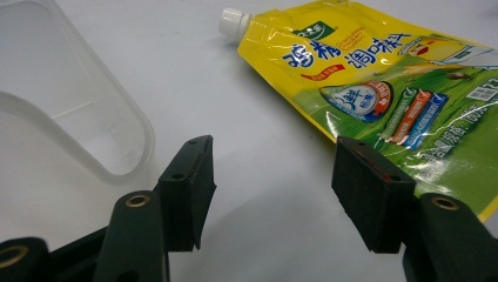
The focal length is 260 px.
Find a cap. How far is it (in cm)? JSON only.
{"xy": [234, 20], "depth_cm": 18.8}
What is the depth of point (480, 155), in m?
0.098
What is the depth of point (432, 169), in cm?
10.2
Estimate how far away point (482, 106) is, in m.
0.108
